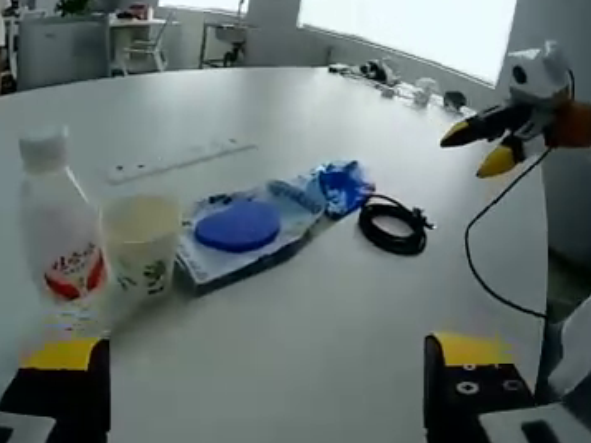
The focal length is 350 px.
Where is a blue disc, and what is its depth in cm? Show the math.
Pixel: (247, 225)
Edges: (196, 227), (278, 227)
Size in the image = 278 − 196 = 82 px
Real size ≈ 9.7 cm
Depth = focal length × real size ÷ size in the image = 350 × 9.7 ÷ 82 = 41.4 cm
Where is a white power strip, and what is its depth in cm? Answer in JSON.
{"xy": [196, 154], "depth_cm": 58.0}
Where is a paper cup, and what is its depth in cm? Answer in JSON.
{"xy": [141, 225], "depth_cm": 27.4}
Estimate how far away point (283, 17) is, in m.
2.871
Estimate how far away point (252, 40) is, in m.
3.164
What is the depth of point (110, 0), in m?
4.838
